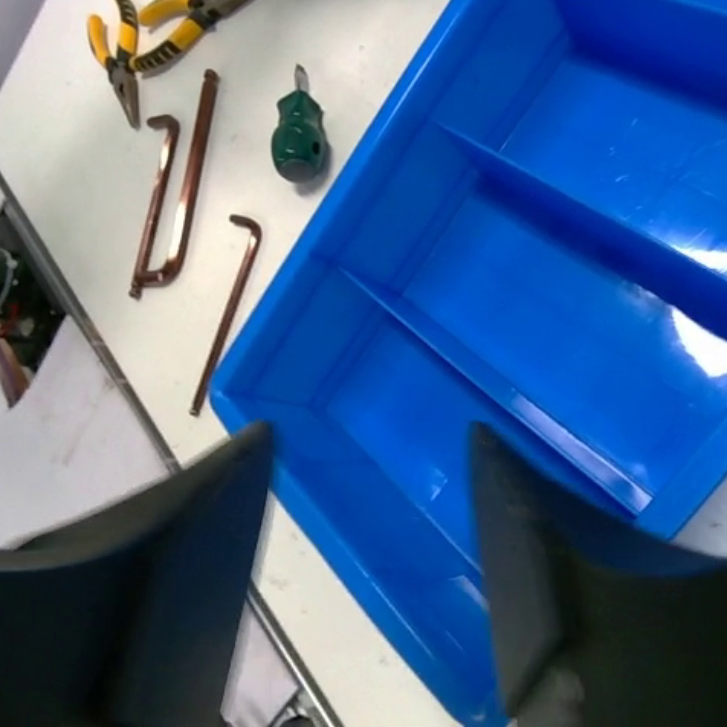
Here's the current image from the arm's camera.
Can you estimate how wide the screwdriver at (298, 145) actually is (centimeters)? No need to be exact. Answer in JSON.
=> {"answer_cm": 3}
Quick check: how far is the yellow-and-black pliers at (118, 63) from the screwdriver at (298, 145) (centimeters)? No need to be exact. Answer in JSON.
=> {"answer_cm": 30}
